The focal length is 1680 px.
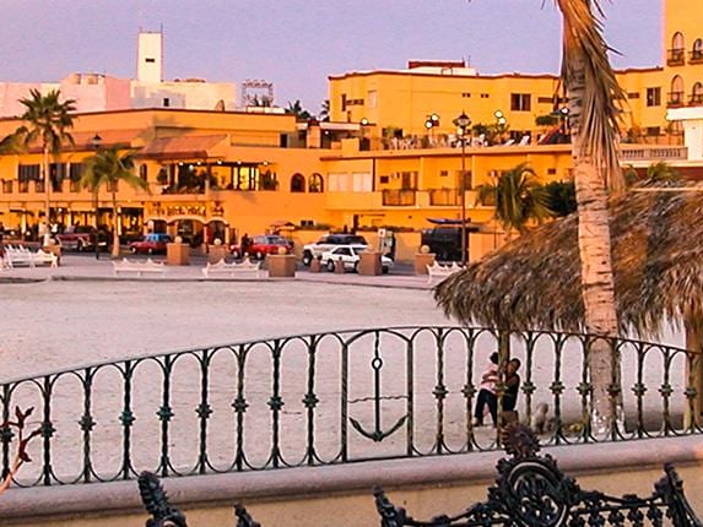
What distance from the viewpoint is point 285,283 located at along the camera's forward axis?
1828 inches

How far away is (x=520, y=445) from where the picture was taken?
252 inches

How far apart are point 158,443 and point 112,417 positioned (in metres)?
2.02

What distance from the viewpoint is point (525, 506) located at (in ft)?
20.6

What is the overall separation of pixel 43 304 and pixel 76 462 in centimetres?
2436

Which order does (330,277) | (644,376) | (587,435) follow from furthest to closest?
(330,277)
(644,376)
(587,435)

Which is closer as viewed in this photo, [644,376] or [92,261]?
[644,376]

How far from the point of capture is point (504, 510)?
6.19 m

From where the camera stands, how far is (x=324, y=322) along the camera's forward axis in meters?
32.4

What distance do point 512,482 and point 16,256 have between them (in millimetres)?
50195

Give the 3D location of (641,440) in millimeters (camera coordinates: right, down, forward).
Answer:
(1424, 874, 8321)

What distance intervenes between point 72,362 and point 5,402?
1766cm

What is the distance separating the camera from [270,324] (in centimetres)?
3182

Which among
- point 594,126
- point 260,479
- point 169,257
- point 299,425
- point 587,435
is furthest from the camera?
point 169,257

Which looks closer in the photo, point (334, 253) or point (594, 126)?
point (594, 126)

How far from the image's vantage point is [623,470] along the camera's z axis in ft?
26.2

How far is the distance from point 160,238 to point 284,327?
4164 centimetres

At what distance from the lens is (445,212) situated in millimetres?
74288

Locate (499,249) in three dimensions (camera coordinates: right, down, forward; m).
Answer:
(1.45, -0.14, 16.43)

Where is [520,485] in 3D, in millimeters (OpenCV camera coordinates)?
(635, 837, 6327)

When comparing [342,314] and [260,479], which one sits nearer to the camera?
[260,479]

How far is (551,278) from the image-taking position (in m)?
15.0

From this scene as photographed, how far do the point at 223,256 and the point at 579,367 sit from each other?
39200 millimetres
